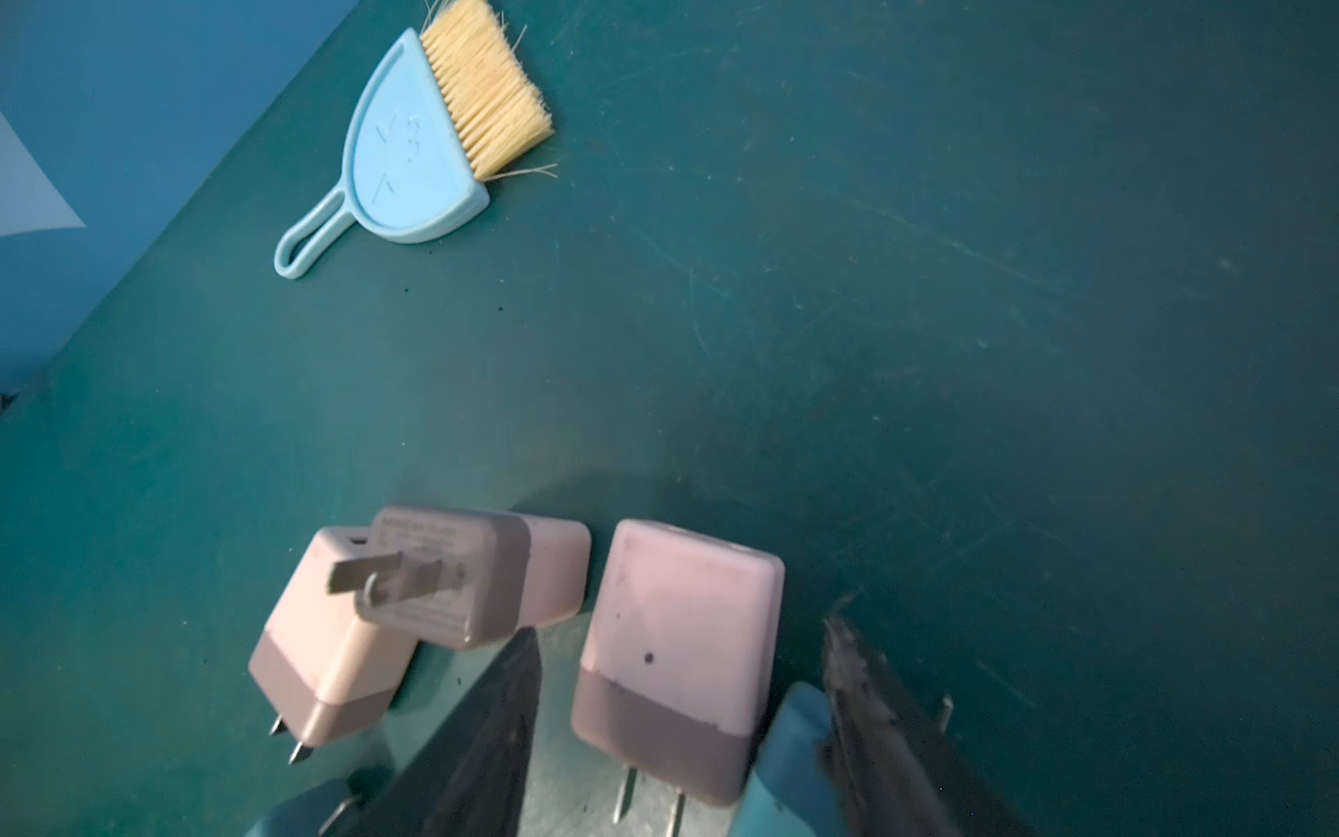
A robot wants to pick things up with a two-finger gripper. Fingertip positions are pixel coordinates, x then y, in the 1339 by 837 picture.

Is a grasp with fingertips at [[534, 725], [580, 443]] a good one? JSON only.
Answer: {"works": true}

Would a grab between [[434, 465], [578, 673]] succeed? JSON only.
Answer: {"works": true}

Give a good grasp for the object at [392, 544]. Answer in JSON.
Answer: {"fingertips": [[474, 676], [504, 470]]}

